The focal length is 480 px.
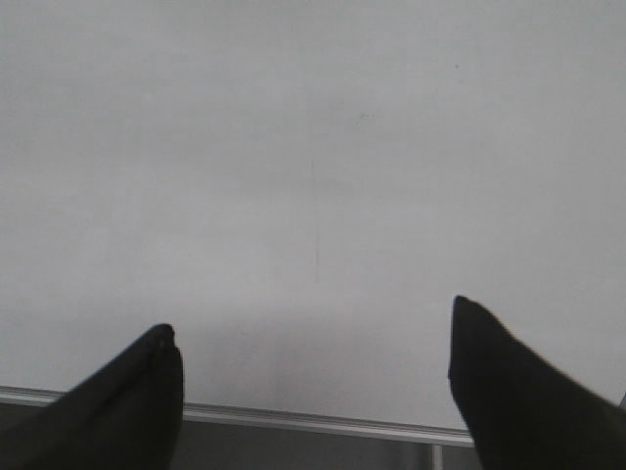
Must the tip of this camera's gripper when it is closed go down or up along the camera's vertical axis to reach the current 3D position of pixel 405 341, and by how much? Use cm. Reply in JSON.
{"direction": "down", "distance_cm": 5.3}

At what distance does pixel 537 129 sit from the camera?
26.5 centimetres

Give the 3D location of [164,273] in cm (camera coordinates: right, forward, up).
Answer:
(-9.9, 33.0, -3.4)

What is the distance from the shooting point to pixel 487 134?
0.268 m

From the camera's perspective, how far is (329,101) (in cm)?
26.6

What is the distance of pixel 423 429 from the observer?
397mm

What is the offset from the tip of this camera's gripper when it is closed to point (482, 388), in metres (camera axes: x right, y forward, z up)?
(0.032, -0.019, -0.001)

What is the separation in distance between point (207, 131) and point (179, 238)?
0.253 feet

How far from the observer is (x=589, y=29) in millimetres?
239

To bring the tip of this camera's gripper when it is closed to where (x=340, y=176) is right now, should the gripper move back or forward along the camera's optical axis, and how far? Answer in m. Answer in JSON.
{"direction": "forward", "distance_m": 0.172}

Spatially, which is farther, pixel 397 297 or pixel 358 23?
pixel 397 297

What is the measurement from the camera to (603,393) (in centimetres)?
36.9

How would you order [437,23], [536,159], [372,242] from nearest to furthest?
[437,23] → [536,159] → [372,242]

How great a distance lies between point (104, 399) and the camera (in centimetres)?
8.0

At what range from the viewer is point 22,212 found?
0.313 meters

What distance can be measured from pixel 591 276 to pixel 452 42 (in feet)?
0.582

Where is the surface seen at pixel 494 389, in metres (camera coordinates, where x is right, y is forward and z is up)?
(0.035, 0.093, -0.032)

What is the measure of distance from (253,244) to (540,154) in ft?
0.587

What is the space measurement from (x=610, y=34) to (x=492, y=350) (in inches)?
8.63

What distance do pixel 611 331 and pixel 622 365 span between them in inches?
1.40

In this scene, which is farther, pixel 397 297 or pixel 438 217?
pixel 397 297

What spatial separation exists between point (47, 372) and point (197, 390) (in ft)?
0.388

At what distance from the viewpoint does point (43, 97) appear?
27.6 centimetres

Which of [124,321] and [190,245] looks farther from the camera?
[124,321]

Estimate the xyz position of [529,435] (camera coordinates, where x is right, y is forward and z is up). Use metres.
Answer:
(0.036, 0.080, -0.035)

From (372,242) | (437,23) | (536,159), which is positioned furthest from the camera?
(372,242)

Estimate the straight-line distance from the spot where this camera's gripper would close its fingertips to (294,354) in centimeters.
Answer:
25.5
